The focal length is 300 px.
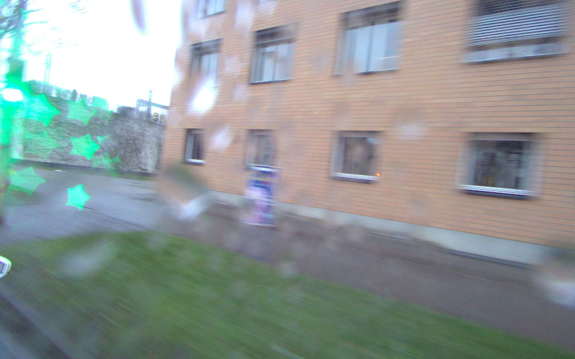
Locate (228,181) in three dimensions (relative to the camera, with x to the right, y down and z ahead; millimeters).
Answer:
(-2454, -254, 12039)

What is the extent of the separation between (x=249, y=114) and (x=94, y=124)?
77.1ft

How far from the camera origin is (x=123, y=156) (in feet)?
100

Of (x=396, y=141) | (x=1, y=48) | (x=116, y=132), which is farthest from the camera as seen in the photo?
(x=116, y=132)

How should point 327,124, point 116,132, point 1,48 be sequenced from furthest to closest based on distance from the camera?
point 116,132
point 327,124
point 1,48

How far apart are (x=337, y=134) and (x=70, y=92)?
27.7m

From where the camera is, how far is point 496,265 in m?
6.54

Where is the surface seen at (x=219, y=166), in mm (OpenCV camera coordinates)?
(-2917, -855, 12356)

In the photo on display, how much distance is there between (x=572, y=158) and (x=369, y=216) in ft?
15.7

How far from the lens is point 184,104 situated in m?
13.7

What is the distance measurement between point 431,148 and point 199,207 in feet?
25.5

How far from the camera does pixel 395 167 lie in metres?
8.64

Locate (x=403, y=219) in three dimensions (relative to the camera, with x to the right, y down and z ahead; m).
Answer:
(3.28, 0.87, 8.45)

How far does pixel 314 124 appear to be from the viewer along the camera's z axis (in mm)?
10062

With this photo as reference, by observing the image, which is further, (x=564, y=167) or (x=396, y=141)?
(x=396, y=141)

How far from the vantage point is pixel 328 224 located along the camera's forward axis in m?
9.68

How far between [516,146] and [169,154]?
1444cm

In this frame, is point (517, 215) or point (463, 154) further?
point (463, 154)

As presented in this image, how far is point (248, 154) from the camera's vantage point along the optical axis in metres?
11.8

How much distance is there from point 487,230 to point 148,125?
109 feet

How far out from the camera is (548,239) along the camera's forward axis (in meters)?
6.81

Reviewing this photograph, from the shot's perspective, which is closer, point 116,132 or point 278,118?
point 278,118

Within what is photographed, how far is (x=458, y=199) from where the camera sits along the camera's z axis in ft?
25.5
